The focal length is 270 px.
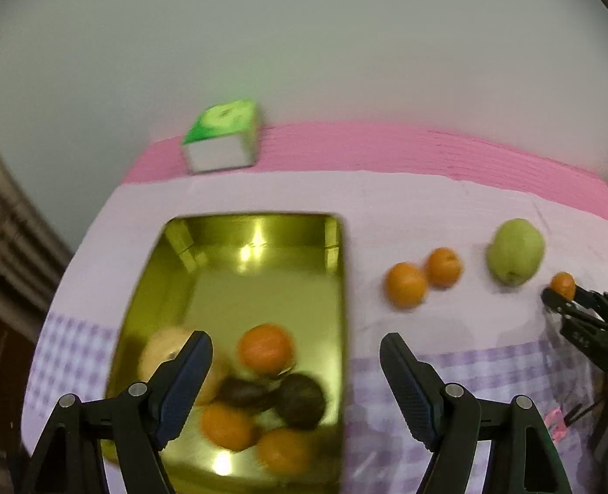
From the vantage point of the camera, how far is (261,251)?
27.0 centimetres

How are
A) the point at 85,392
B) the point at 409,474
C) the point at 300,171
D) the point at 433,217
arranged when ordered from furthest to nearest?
the point at 300,171 > the point at 433,217 > the point at 85,392 > the point at 409,474

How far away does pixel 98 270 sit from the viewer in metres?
0.268

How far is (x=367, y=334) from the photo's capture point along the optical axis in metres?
0.212

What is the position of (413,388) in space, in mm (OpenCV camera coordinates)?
(37, 46, 75)

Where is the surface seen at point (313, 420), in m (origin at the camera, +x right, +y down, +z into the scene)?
(0.007, 0.116, 0.153)

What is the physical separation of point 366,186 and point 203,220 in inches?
7.96

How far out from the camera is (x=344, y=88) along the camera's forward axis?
38.7 cm

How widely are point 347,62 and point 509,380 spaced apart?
1.526ft

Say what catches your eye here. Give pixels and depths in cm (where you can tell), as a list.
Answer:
- pale round fruit (163, 352): 16.3 cm
- gold tin (340, 300)

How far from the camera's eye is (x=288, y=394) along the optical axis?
0.158m

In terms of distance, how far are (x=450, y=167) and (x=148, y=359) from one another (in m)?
0.440

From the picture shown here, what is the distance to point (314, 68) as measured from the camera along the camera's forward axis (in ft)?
1.188

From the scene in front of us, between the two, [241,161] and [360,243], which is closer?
[360,243]

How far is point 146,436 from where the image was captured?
47mm

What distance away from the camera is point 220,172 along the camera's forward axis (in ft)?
1.210

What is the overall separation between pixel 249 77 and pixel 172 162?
19.3 cm

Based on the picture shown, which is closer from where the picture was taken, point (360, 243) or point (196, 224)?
point (196, 224)
